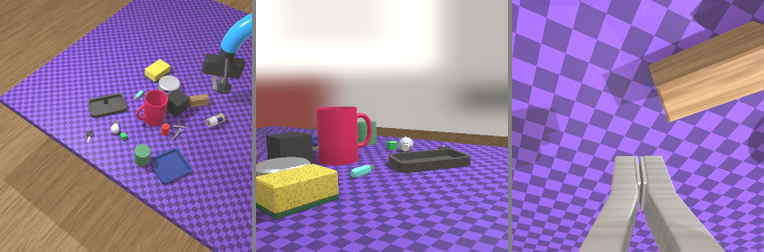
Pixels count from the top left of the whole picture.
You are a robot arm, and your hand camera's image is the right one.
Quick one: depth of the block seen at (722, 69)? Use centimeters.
11.9 cm
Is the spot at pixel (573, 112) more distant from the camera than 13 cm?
Yes
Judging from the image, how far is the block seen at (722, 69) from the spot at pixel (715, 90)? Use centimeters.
1.2 cm
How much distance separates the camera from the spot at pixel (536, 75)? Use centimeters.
14.8 cm
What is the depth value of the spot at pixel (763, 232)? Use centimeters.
30.4 cm
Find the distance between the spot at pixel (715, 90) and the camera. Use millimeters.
126 mm
